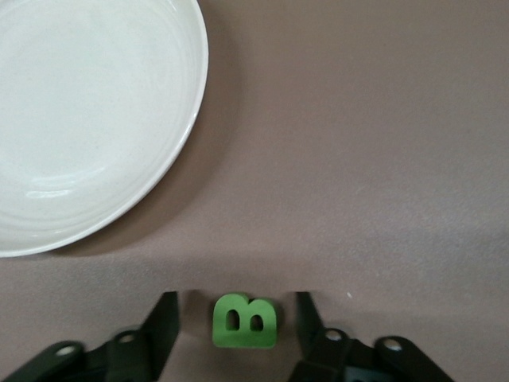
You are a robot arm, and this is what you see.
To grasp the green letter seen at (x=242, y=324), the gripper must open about 3.1 centimetres.
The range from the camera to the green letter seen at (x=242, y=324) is 15.1 centimetres.
